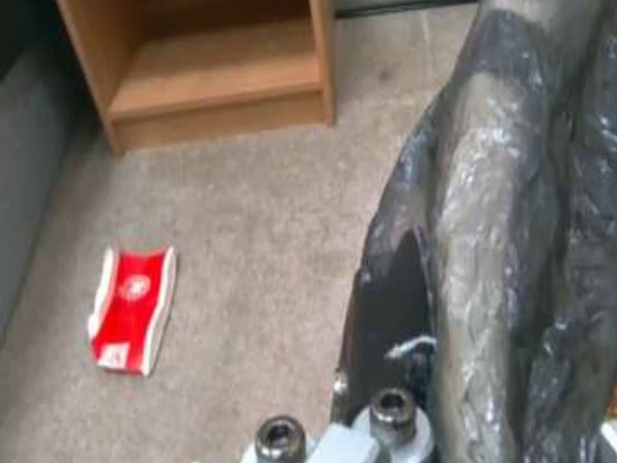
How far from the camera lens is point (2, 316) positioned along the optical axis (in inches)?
31.62

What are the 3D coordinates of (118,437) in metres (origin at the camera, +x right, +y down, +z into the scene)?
(-0.221, 0.182, 0.665)

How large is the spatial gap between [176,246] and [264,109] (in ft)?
0.80

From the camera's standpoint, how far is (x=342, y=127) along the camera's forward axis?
0.95 metres

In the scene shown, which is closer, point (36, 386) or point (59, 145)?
point (36, 386)

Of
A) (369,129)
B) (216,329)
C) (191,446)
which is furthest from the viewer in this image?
(369,129)

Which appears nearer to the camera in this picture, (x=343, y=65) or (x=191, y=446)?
(x=191, y=446)

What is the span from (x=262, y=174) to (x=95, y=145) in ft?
1.11

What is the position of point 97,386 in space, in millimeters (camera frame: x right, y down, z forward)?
(-261, 146, 715)

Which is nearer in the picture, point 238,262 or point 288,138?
point 238,262

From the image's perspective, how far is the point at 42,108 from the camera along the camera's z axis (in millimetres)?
952

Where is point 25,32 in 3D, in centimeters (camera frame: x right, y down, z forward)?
(-42.8, -22.7, 90.2)

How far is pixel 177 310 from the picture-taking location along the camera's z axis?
30.25 inches

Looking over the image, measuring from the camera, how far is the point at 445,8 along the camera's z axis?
3.782 feet

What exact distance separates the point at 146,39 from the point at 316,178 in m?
0.46

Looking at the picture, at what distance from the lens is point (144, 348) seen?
2.377 ft

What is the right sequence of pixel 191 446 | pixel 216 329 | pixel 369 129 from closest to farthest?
pixel 191 446 → pixel 216 329 → pixel 369 129

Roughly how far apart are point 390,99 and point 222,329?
1.477ft

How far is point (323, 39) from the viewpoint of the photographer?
2.963 feet

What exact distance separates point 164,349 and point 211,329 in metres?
0.06

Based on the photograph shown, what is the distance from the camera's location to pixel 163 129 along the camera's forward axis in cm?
99.9

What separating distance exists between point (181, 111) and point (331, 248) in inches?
13.93

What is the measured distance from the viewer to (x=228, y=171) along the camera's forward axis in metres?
0.94
